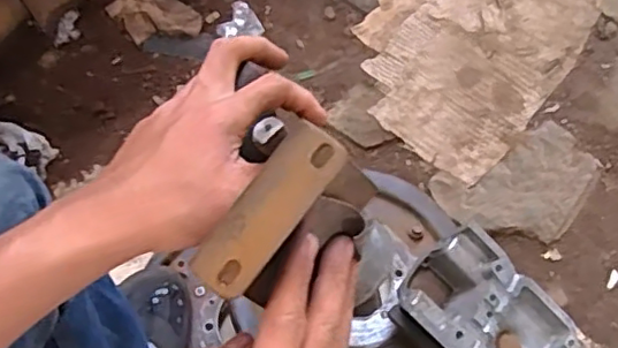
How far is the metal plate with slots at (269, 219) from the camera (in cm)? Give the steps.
Opposite edges: (324, 132), (207, 288)
True span ≈ 8.4 cm
Apparent span = √((324 − 207)² + (288 − 132)²) = 195 px
Focal length ≈ 680 px
Distance = focal length × true span ÷ apparent span = 680 × 8.4 ÷ 195 = 29.3 cm
